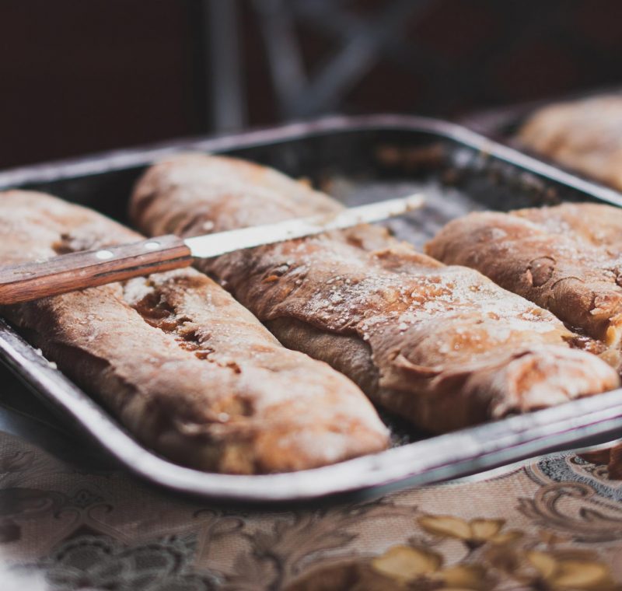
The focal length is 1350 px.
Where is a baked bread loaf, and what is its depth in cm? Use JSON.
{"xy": [372, 302], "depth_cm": 60.7}
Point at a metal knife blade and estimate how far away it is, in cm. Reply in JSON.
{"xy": [298, 226], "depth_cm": 68.4}
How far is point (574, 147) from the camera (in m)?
0.879
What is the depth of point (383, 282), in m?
0.621
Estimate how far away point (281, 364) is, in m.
0.560
